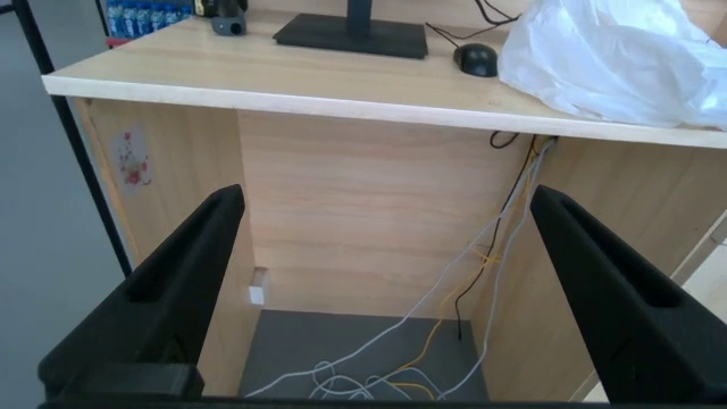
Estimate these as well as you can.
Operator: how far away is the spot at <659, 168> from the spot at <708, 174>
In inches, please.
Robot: 3.0 inches.
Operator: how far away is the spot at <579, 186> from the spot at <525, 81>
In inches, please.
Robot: 16.4 inches.
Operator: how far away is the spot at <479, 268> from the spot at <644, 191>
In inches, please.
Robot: 23.4 inches.
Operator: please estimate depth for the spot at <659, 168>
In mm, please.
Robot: 575 millimeters.
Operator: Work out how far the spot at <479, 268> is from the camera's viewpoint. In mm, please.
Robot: 1147 millimeters.
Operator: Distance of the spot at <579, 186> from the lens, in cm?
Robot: 75.6 centimeters.
